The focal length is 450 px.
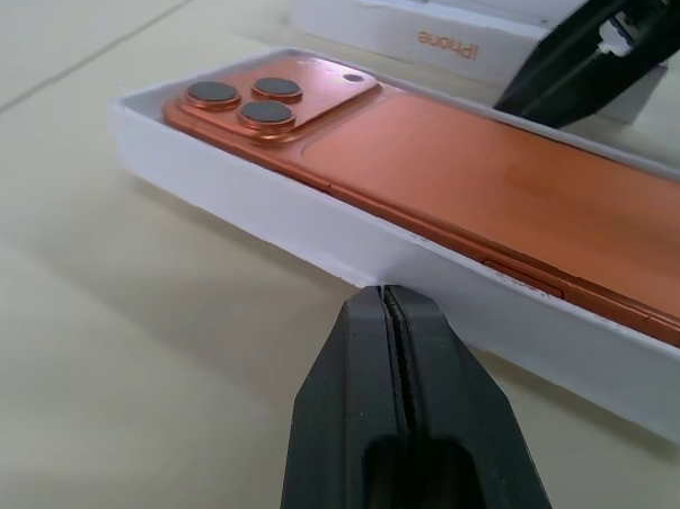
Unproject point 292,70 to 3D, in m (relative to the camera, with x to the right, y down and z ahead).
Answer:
(-0.016, -0.063, 0.151)

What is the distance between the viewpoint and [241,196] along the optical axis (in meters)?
0.109

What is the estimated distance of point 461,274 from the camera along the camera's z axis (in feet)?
0.282

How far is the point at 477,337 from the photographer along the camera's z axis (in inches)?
3.66

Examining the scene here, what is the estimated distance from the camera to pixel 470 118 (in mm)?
143

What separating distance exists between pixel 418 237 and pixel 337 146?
0.127ft

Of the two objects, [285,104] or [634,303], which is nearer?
[634,303]

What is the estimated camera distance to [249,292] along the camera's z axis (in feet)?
0.410

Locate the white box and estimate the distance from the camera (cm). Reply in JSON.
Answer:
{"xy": [319, 231], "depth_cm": 10.1}

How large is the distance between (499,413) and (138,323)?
94 millimetres

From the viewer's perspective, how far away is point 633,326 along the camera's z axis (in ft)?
0.274

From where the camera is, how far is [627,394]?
0.084m

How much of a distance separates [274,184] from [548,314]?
0.205 ft

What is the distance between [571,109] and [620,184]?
4.6 centimetres

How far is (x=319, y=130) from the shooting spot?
12.2 centimetres

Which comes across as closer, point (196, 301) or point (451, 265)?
point (451, 265)

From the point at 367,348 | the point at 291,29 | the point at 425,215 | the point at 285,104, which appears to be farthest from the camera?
the point at 291,29

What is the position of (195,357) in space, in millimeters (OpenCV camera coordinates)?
(-36, 26, 111)
